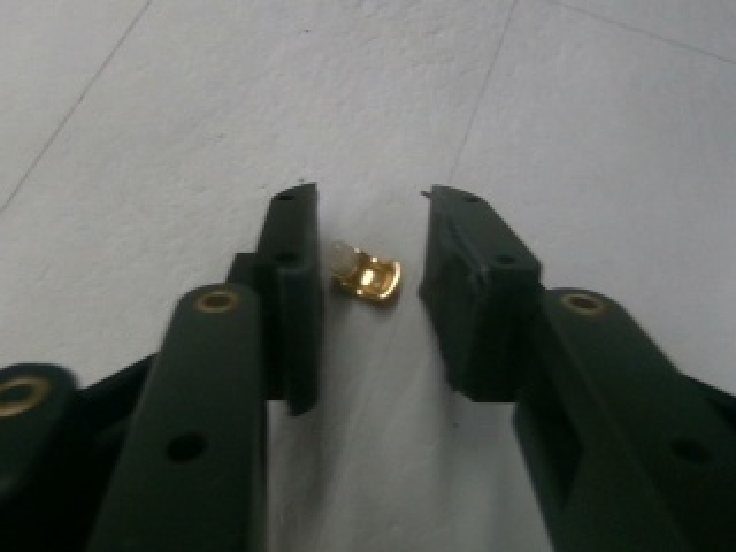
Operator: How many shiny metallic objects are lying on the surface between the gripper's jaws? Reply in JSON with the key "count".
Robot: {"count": 1}
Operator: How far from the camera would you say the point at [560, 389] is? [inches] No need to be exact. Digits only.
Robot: 3
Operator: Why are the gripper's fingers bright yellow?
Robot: They aren't; they're dark, almost black.
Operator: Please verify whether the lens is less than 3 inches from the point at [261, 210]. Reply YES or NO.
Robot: NO.
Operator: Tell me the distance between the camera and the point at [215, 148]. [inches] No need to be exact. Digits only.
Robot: 5
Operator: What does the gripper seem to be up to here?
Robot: Lining up to grasp a small item.
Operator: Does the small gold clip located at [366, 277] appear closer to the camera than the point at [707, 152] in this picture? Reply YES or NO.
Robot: YES.
